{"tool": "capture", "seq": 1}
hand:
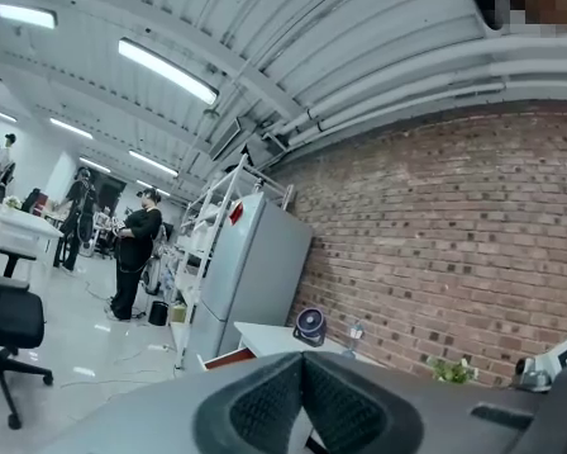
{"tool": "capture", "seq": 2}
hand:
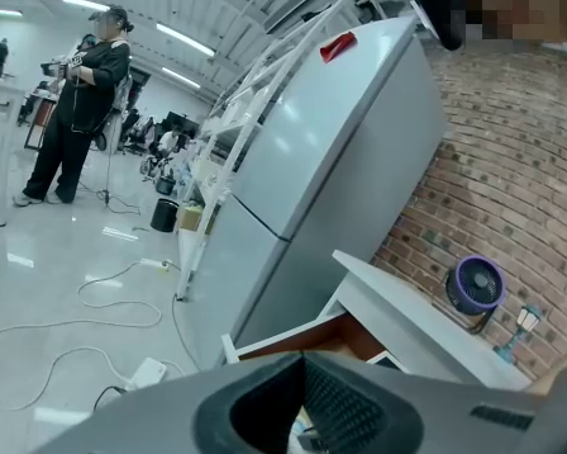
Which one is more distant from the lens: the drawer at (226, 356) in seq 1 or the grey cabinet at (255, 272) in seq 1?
That's the grey cabinet.

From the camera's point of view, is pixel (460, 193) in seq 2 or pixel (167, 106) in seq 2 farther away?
Pixel (167, 106) in seq 2 is the more distant one.

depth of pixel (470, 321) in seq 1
It's 55.6 centimeters away.

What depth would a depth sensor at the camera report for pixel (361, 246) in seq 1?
It's 118.8 centimeters away.

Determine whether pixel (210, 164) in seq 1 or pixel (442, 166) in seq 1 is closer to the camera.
It's pixel (442, 166) in seq 1.

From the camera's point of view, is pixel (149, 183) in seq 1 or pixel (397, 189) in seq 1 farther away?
Probably pixel (149, 183) in seq 1.

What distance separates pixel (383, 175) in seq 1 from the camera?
The depth is 128.7 centimeters.

